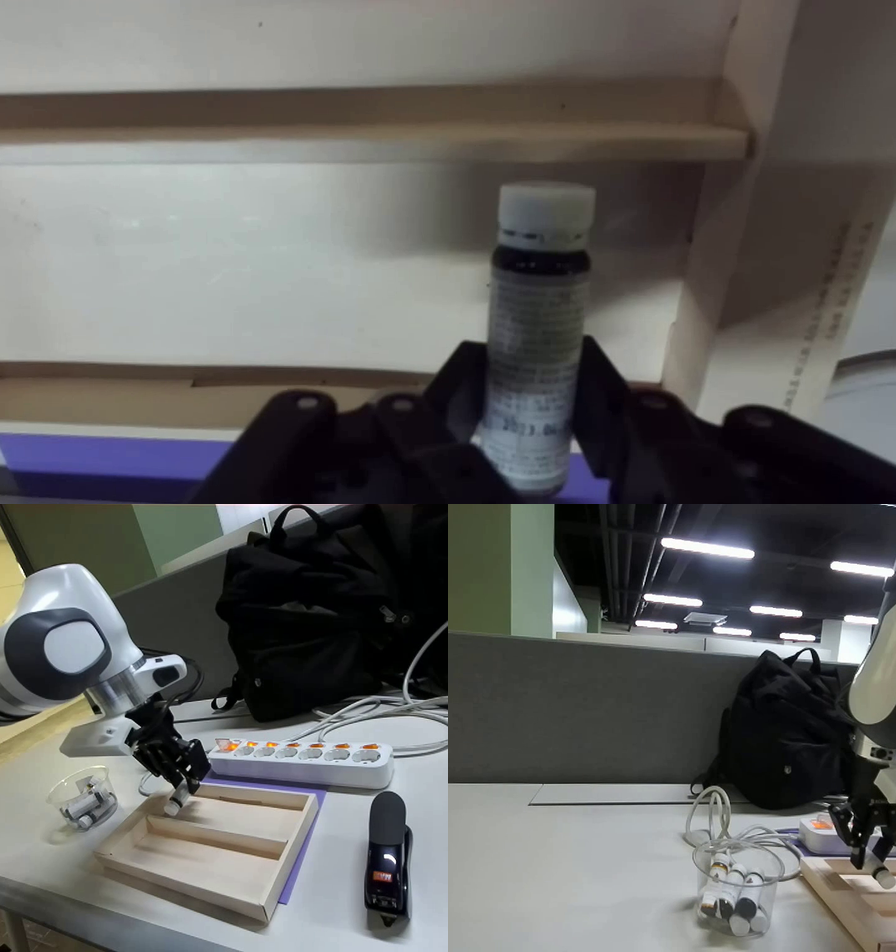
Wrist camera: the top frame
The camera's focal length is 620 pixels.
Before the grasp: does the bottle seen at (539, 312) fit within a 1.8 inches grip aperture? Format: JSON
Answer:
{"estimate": true}
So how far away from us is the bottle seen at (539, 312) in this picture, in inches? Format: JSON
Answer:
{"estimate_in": 5.6}
